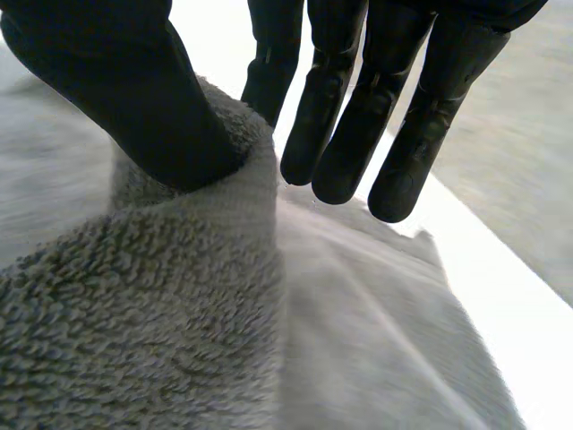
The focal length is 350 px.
The camera depth at the spot at pixel (436, 283) is 341 mm.
Measured from the camera, the spot at pixel (302, 259) is 260 mm away.
The spot at pixel (438, 292) appears at a camera distance of 329 mm.
Of the spot at pixel (491, 118) and the spot at pixel (481, 352), the one farther from the camera is the spot at pixel (491, 118).
The spot at pixel (493, 281) is at a depth of 424 mm.
From where the picture was taken, the spot at pixel (378, 361) is about 222 mm away.
